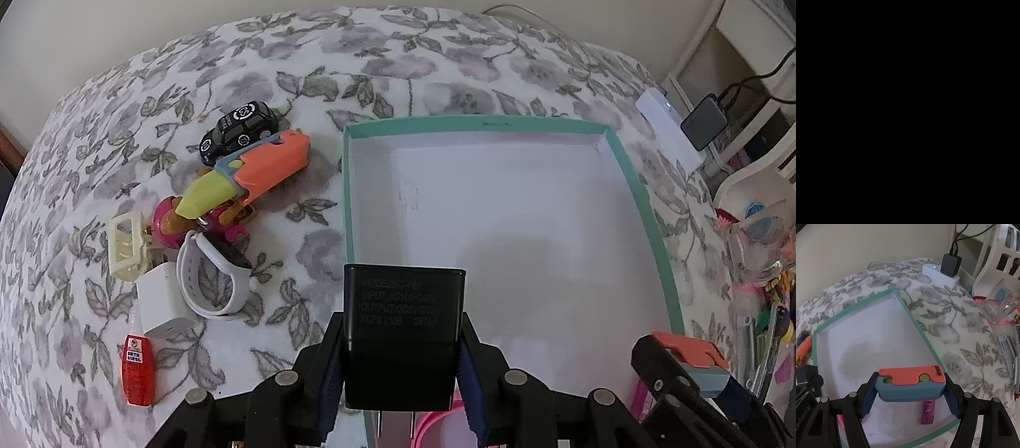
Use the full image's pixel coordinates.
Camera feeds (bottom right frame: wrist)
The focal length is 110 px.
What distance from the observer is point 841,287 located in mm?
305

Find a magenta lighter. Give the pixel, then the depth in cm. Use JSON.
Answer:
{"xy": [927, 411], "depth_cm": 12.8}

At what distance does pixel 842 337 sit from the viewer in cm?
20.7

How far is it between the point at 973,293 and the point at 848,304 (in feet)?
1.198

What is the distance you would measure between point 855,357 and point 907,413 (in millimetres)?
140

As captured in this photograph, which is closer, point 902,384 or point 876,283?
point 902,384

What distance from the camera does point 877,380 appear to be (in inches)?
3.81

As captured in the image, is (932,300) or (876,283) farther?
(876,283)

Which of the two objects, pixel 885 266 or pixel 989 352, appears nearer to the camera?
pixel 989 352

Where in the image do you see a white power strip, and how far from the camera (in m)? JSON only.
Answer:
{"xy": [940, 274], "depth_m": 0.263}

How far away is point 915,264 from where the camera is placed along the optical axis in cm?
34.0

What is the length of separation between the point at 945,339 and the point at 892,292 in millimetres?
161

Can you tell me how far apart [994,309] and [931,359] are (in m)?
0.230

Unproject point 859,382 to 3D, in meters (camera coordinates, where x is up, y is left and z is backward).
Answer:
(-0.082, 0.087, -0.163)

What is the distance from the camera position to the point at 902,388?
3.38 inches

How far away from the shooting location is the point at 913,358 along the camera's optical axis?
7.10 inches

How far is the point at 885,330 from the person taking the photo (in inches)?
8.19

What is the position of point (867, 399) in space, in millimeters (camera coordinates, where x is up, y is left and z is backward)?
(-49, 33, -68)

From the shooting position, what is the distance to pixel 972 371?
0.165 metres
